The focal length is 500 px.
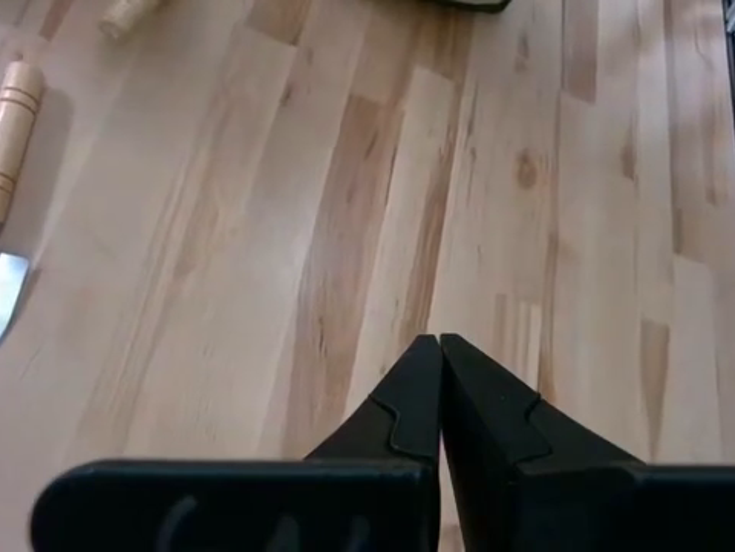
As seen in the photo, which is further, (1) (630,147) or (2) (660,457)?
(1) (630,147)

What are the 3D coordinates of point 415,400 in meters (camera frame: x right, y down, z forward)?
(0.007, 0.019, 0.074)

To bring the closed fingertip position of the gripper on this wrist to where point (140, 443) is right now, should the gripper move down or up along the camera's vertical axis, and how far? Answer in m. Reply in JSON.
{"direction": "down", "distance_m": 0.065}

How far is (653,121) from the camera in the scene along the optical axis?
0.464 metres

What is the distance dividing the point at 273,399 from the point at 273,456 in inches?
1.19

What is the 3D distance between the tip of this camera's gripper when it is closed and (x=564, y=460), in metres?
0.053

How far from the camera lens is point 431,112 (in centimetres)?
37.9

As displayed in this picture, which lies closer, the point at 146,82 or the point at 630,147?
the point at 146,82

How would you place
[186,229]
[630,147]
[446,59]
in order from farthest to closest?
[630,147], [446,59], [186,229]

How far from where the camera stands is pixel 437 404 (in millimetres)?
74

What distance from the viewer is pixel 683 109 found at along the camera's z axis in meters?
0.487

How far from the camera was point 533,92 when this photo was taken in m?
0.422

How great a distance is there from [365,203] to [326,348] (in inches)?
4.06

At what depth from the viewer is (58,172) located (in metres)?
0.281

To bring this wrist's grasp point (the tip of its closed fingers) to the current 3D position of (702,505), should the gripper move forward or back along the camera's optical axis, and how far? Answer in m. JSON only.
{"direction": "back", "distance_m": 0.075}

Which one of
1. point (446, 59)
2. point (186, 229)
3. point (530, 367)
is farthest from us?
point (446, 59)

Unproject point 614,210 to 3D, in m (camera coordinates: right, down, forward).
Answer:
(0.211, -0.056, 0.412)

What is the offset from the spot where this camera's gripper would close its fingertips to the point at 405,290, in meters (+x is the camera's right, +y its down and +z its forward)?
(0.009, -0.010, 0.219)

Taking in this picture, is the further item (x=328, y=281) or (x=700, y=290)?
(x=700, y=290)

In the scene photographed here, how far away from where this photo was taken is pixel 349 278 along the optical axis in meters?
0.317

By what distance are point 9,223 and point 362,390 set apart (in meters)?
0.209

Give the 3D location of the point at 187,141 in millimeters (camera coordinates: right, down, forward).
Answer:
(-110, -82, 310)

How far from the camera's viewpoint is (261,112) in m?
0.332

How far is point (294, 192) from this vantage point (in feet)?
1.059

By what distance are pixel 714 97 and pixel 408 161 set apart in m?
0.392

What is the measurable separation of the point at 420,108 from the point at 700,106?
33.5 cm

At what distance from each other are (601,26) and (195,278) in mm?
459
